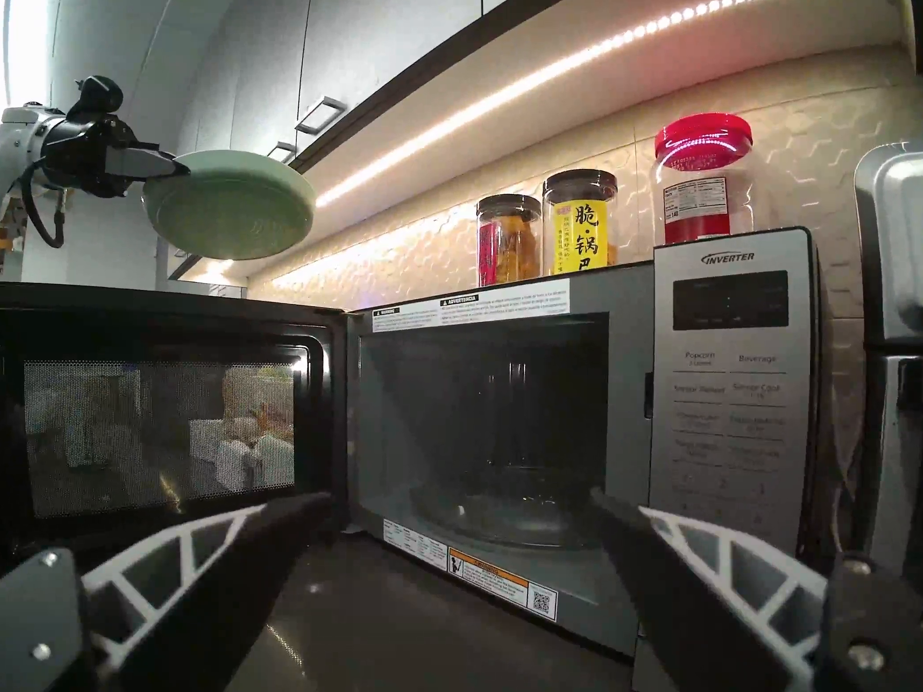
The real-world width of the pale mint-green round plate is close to 168 mm.
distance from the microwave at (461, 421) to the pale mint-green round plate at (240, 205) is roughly 449 mm
